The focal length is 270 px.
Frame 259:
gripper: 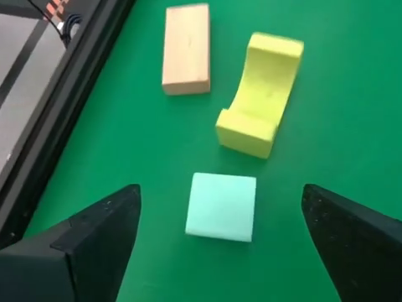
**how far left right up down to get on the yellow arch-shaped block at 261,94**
right: 2.4 cm, up: 3.4 cm

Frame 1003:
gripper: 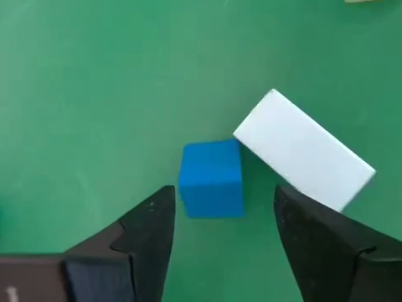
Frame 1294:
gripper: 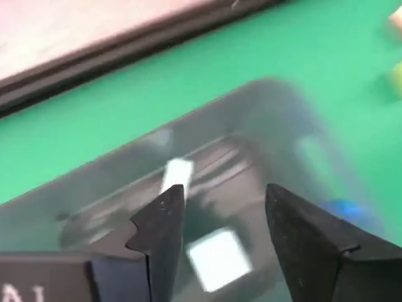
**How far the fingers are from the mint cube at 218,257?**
around 8.3 cm

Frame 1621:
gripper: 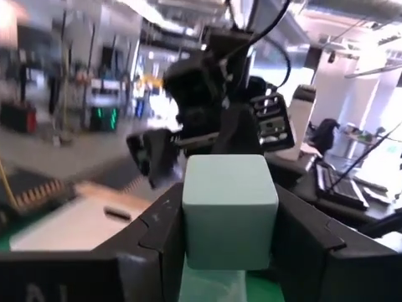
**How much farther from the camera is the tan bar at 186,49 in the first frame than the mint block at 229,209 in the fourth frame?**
8.9 cm

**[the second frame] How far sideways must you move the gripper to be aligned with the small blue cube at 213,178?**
left: 0.4 cm

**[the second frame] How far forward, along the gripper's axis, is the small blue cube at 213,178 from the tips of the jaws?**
around 1.1 cm

